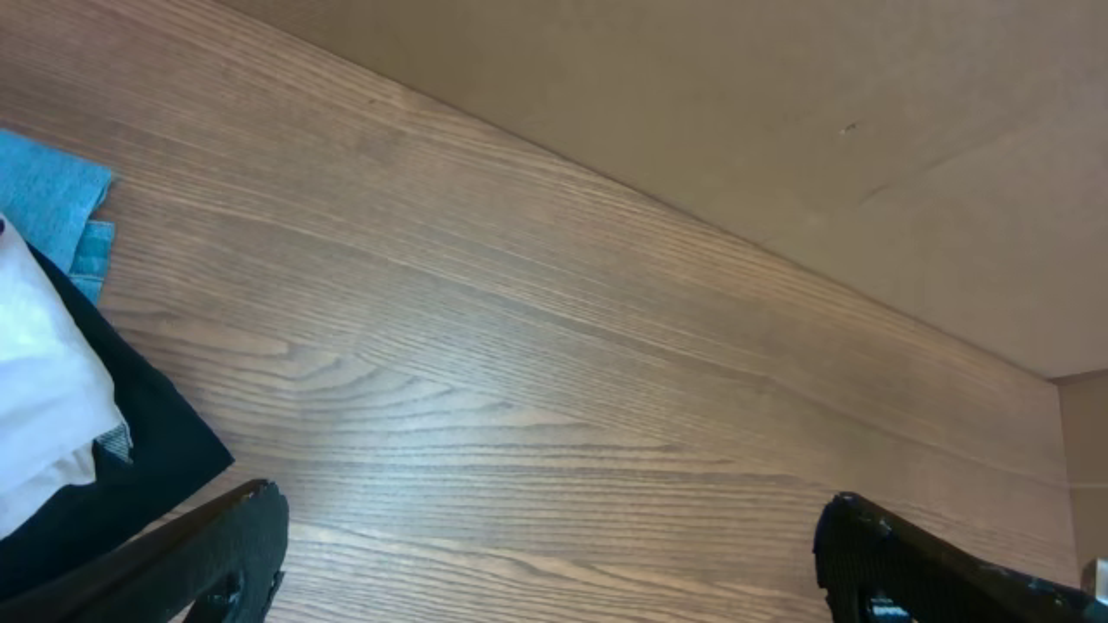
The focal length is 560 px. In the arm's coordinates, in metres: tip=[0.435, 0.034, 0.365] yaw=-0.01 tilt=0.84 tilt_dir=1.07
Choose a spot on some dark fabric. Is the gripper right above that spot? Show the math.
Dark fabric: pixel (97, 513)
Where the gripper would land: (319, 469)
Gap right in the image ≈ -0.124 m
Gap up in the image ≈ -0.026 m
Image right, in the arm's axes = (cos(yaw), sin(yaw)) = (cos(-0.01), sin(-0.01)) = (1.000, -0.010)
Image up, in the arm's axes = (-sin(yaw), cos(yaw)) = (0.010, 1.000)
Move = gap right × image right + gap up × image up = -0.124 × (1.000, -0.010) + (-0.026) × (0.010, 1.000) = (-0.124, -0.025) m
Target = tip + move = (0.435, 0.034) + (-0.124, -0.025) = (0.311, 0.009) m
Length of the move = √((-0.124)² + (-0.025)²) = 0.126 m
Lined up (within 0.02 m)? 0.126 ≥ 0.02, so no
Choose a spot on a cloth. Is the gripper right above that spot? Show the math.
Cloth: pixel (59, 412)
Where the gripper would land: (319, 469)
Gap right in the image ≈ -0.135 m
Gap up in the image ≈ 0.028 m
Image right, in the arm's axes = (cos(yaw), sin(yaw)) = (cos(-0.01), sin(-0.01)) = (1.000, -0.010)
Image up, in the arm's axes = (-sin(yaw), cos(yaw)) = (0.010, 1.000)
Move = gap right × image right + gap up × image up = -0.135 × (1.000, -0.010) + 0.028 × (0.010, 1.000) = (-0.135, 0.029) m
Target = tip + move = (0.435, 0.034) + (-0.135, 0.029) = (0.300, 0.063) m
Length of the move = √((-0.135)² + 0.029²) = 0.138 m
Lined up (within 0.02 m)? 0.138 ≥ 0.02, so no
